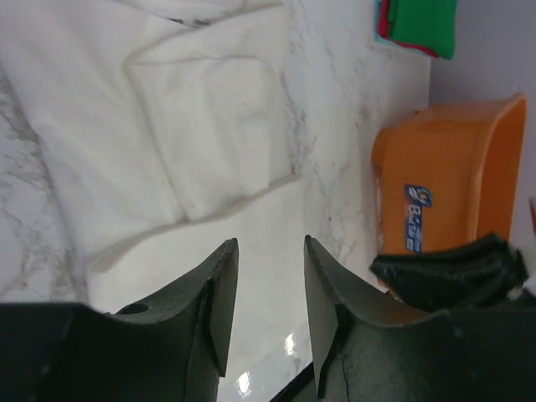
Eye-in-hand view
Input: Estimate the distance between the camera and the white cloth at [265, 222]. Use mm. Return JSON.
Output: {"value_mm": 363}
Input: The white cloth at [265, 222], left or right of the fingertips, and how much, in mm? Return JSON. Count right as positive.
Output: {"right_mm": -6}
